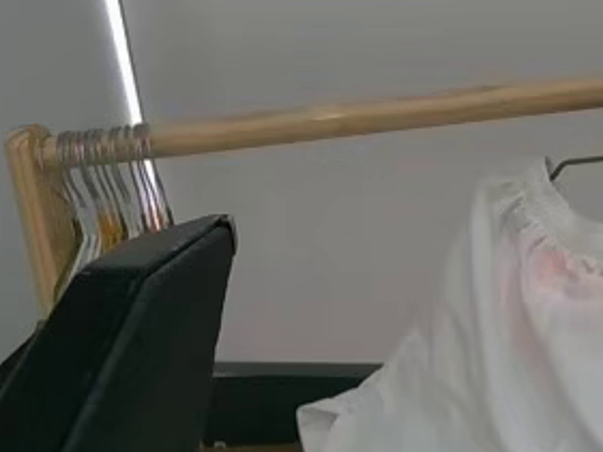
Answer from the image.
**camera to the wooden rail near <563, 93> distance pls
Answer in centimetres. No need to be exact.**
Depth: 72 cm.

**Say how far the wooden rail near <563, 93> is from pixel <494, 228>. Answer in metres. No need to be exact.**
Roughly 0.16 m.

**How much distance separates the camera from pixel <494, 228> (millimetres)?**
643 mm from the camera.

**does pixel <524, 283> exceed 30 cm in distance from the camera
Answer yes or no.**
Yes

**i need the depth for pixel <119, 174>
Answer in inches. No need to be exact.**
I'd say 29 in.

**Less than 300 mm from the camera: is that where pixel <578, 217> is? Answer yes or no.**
No

